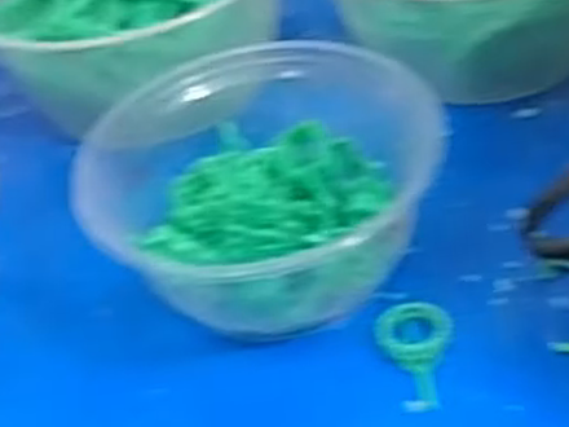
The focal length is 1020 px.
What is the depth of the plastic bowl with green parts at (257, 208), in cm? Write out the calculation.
Endpoints: (69, 173), (438, 171)
Physical size ≈ 14.8 cm
Size in pixels = √((438 - 69)² + (173 - 171)²) = 369 px
Depth = focal length · physical size / size in pixels = 1020 · 14.8 / 369 = 40.9 cm
